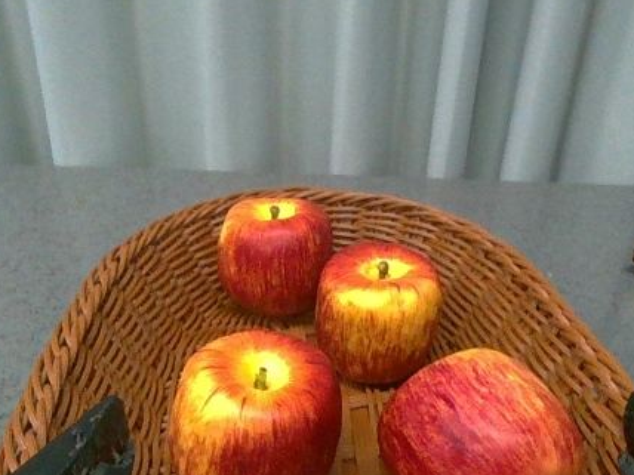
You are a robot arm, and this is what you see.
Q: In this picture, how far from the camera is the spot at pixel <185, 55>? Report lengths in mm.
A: 605 mm
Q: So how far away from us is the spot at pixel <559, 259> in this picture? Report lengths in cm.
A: 48.0 cm
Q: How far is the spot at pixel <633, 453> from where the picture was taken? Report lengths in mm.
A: 93 mm
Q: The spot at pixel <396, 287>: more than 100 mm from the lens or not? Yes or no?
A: yes
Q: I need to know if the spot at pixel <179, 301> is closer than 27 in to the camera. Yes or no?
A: yes
